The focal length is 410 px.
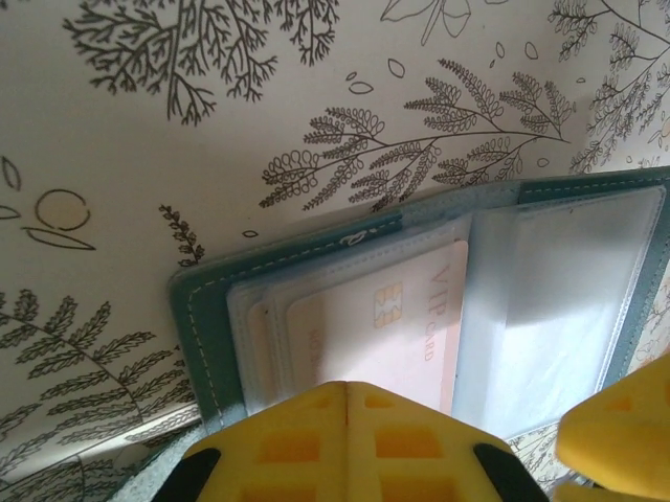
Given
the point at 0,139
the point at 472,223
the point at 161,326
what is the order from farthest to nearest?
the point at 472,223
the point at 161,326
the point at 0,139

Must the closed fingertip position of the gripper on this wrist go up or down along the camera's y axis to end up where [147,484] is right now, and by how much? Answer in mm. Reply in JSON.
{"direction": "down", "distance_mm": 21}

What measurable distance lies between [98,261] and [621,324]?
0.559 ft

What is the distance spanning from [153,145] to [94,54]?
16 millimetres

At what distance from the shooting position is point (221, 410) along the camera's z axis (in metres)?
0.094

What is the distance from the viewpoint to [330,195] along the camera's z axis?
94 mm

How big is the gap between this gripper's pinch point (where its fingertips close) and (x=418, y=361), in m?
0.032

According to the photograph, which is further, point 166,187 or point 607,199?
point 607,199

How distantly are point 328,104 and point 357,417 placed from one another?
0.204 feet

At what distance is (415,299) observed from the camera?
0.107 meters

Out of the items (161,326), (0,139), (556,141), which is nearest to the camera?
(0,139)

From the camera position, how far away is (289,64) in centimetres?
7.8

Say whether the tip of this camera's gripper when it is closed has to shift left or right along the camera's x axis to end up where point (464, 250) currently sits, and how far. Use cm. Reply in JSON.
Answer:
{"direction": "right", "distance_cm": 3.2}

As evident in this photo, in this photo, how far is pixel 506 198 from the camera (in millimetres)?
115

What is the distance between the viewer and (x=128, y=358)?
8.3 cm

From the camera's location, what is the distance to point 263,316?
8.6 cm

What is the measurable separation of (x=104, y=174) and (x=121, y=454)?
0.063 meters

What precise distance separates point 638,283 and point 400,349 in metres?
0.096

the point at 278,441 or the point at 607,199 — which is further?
the point at 607,199

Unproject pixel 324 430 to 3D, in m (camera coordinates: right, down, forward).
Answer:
(-0.002, 0.030, 0.069)

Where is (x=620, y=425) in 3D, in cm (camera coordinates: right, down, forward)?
(6.0, 3.7, 8.6)

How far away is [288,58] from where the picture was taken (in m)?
0.078

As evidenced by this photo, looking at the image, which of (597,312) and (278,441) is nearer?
(278,441)

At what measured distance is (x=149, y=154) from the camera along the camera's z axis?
0.071 metres

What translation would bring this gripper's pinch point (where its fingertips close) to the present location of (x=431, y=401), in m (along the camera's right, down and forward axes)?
(0.028, 0.013, 0.036)

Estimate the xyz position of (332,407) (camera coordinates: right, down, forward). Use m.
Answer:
(-0.001, 0.030, 0.077)
